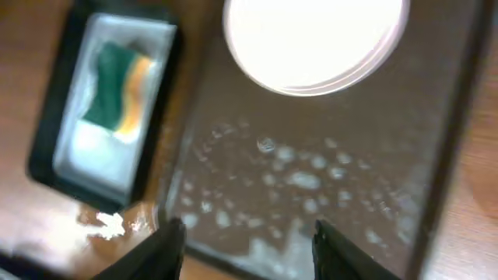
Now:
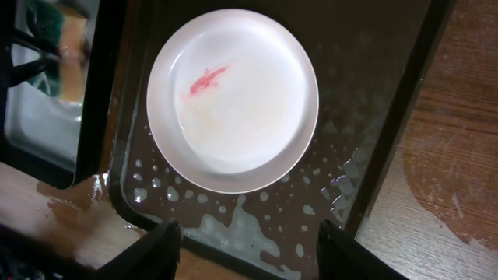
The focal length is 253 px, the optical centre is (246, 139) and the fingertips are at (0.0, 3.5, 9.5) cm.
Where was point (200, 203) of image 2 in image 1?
[252, 227]
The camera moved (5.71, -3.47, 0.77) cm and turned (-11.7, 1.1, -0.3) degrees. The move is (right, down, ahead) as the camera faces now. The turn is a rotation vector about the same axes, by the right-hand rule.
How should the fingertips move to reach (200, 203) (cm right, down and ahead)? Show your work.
In image 1: (252, 227)
Lens distortion: small
Corrected for the turn = (252, 227) rotated by (11.7, -1.1, 0.3) degrees = (247, 172)
Parallax in x = 247 - 200 = 47 px
Pixels from centre = 247 - 246 = 1 px
Depth = (focal length * move right - pixels from centre * move ahead) / parallax = (253 * 5.71 - 1 * 0.77) / 47 = (1444.63 - 0.77) / 47 = 1443.86 / 47 = 30.7 cm
Right of the camera = (x - centre x) * depth / focal length = (200 - 246) * 30.7 / 253 = -5.6 cm
Down from the camera = (y - centre y) * depth / focal length = (203 - 139) * 30.7 / 253 = 7.8 cm
Offset = (right, down, depth) - fingertips = (-5.6, 7.8, 30.7) - (0.0, 3.5, 9.5) = (-5.6, 4.3, 21.2) cm
If I closed now, would that point be between the fingertips? no
